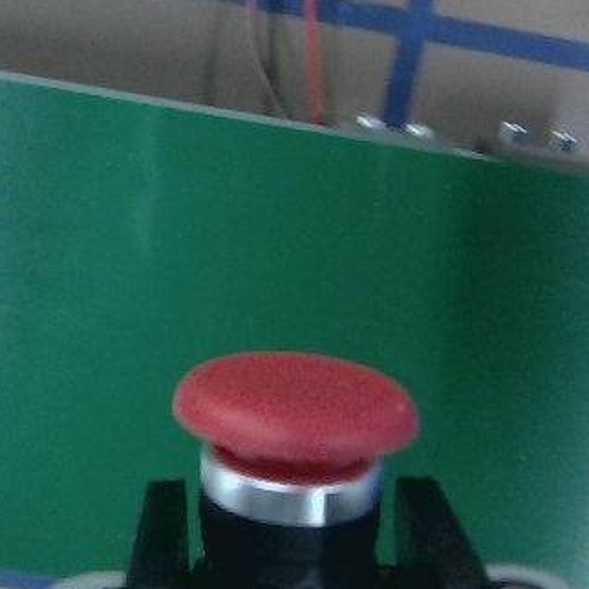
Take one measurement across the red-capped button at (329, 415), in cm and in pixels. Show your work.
True size ≈ 4.2 cm
Endpoints: (174, 407), (418, 420)
Apparent size = √((418 - 174)² + (420 - 407)²) = 244 px
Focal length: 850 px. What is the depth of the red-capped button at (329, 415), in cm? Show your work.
Distance = focal length × true size / apparent size = 850 × 4.2 / 244 = 14.6 cm
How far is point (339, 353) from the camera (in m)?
0.250
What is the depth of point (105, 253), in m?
0.245
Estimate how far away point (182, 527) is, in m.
0.139
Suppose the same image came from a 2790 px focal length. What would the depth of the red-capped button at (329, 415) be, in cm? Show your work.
Distance = focal length × true size / apparent size = 2790 × 4.2 / 244 = 48.0 cm
